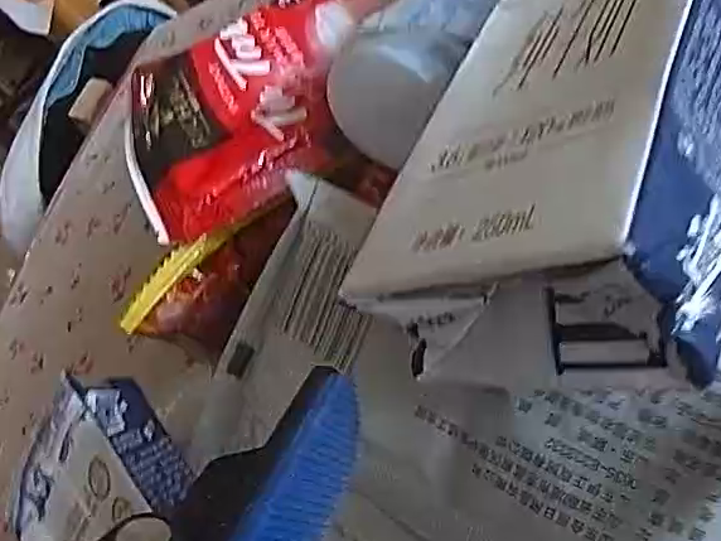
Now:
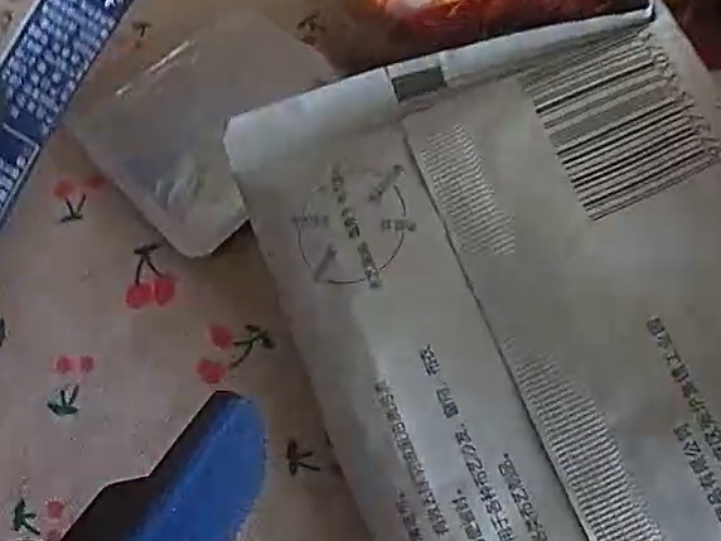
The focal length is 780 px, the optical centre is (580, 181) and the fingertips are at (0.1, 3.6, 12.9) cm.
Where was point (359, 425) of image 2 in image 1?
out of view
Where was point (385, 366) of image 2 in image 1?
out of view
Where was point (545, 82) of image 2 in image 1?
[278, 306]
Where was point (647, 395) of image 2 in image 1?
[443, 459]
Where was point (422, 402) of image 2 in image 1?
out of view
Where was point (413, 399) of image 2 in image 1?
out of view
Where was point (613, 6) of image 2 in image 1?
[291, 215]
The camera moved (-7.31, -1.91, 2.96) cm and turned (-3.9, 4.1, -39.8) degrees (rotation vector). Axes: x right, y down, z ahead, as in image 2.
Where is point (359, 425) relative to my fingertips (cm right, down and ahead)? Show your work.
Same point in image 1: out of view, so can't triangulate
Depth: about 11.7 cm
Right of the camera: about -3.5 cm
Down from the camera: about 3.9 cm
Offset = (right, down, depth) - fingertips = (-3.5, 3.9, 11.7) - (0.1, 3.6, 12.9) = (-3.6, 0.3, -1.2) cm
If I closed now, would that point be between the fingertips? maybe
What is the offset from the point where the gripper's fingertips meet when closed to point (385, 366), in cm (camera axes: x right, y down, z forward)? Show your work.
Same point in image 1: out of view, so can't triangulate
Depth: about 11.9 cm
Right of the camera = (x - centre x) * depth / focal length = (385 - 580) * 11.9 / 780 = -3.0 cm
Down from the camera = (y - centre y) * depth / focal length = (366 - 181) * 11.9 / 780 = 2.8 cm
Offset = (right, down, depth) - fingertips = (-3.0, 2.8, 11.9) - (0.1, 3.6, 12.9) = (-3.1, -0.8, -1.0) cm
If I closed now, would that point be between the fingertips? maybe
